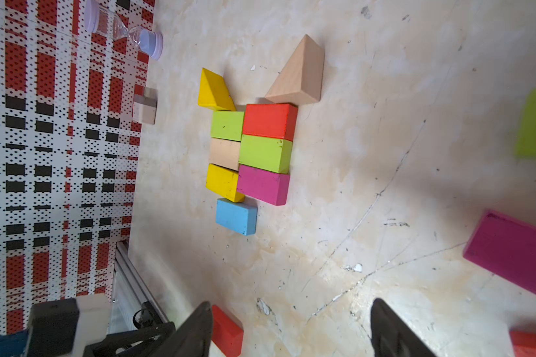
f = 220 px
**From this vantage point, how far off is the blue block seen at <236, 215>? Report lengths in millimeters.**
245 millimeters

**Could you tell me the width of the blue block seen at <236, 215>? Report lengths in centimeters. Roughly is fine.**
3 centimeters

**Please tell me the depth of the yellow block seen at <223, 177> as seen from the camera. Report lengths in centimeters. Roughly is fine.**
26 centimeters

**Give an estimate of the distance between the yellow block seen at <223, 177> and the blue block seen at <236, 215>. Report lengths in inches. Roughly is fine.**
2 inches

